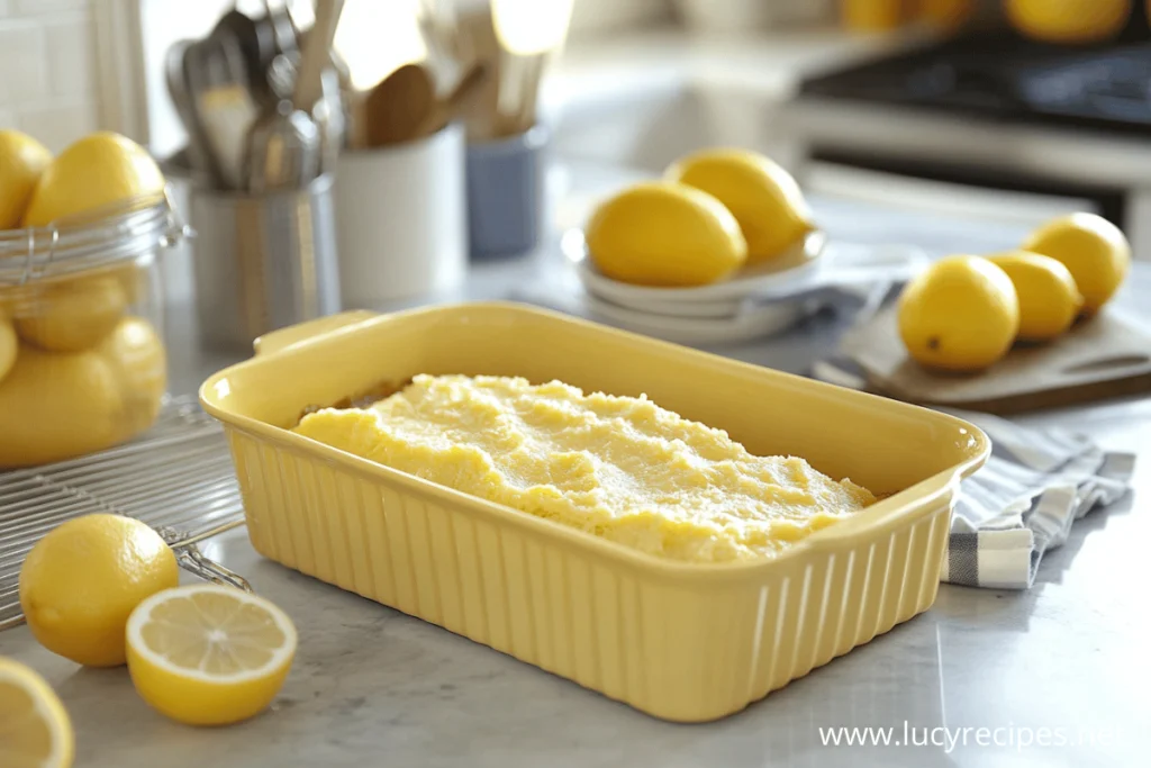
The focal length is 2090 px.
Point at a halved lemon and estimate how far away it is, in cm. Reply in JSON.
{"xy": [208, 653], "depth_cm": 82.3}
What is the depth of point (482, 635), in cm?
87.3
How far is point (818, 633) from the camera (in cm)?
83.8
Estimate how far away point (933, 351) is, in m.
1.088
